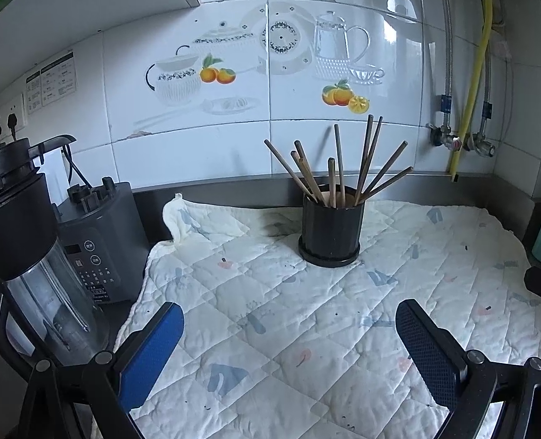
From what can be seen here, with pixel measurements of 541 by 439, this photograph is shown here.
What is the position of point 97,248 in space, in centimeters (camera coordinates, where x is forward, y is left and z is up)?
(30.7, 25.0, -4.0)

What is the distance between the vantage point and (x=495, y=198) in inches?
20.81

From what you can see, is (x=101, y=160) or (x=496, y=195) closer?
(x=101, y=160)

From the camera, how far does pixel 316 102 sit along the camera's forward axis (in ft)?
1.47

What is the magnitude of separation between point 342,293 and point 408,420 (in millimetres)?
215

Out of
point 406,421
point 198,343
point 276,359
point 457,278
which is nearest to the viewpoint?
point 406,421

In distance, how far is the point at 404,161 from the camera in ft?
1.70

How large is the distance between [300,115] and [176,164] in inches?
10.29

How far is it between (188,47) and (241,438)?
1.890ft

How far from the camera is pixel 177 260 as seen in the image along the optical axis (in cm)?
44.7

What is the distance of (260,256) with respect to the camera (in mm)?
456

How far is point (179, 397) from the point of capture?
223 millimetres

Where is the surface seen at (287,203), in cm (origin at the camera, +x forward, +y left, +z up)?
(51.2, -3.4, 3.1)

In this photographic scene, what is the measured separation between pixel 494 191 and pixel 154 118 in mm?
881

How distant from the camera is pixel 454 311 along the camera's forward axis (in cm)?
29.8

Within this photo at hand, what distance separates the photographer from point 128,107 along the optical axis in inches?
16.24

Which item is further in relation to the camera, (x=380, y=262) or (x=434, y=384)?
(x=380, y=262)

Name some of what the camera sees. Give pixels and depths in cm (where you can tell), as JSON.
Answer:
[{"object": "blender jug", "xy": [18, 238]}, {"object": "white quilted cloth", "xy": [288, 333], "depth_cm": 30.6}, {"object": "black cylindrical holder", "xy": [332, 229], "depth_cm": 39.4}]
